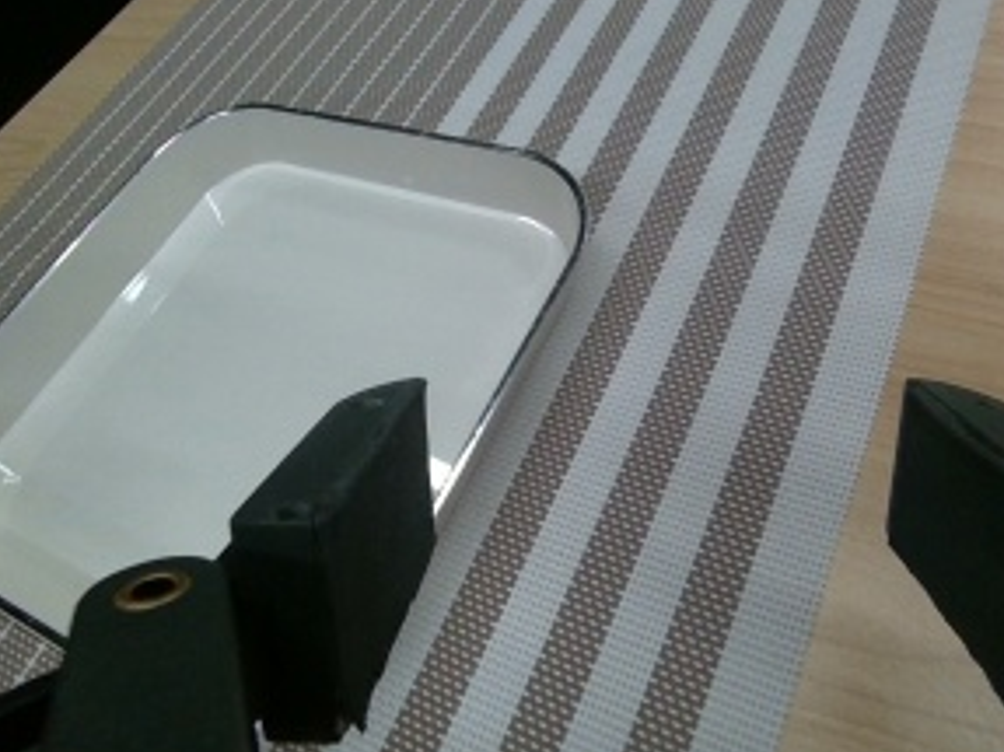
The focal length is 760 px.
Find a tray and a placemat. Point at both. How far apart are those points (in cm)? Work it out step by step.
Tray: pixel (320, 257), depth ~ 22.2 cm
Placemat: pixel (739, 96), depth ~ 22.2 cm
Offset across the image ~ 13.1 cm
Depth offset = 22.2 - 22.2 = 0.0 cm
Distance = sqrt(offset across the image**2 + depth offset**2) = sqrt(13.1**2 + 0.0**2) = 13.1 cm
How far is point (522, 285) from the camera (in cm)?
20.2
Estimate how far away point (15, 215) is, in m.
0.27
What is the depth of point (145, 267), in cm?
23.4
